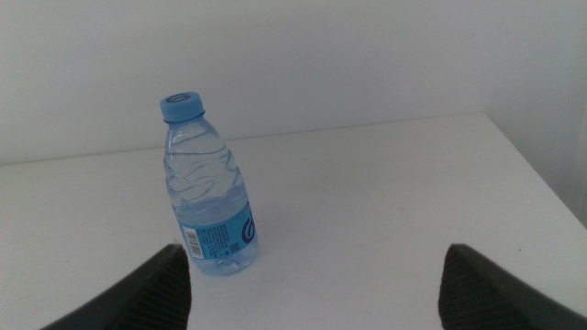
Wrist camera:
Question: How long is the bottle physically in centimeters?
Answer: 17 cm

Question: To grasp the bottle, what opening width is needed in centimeters?
Answer: 6 cm

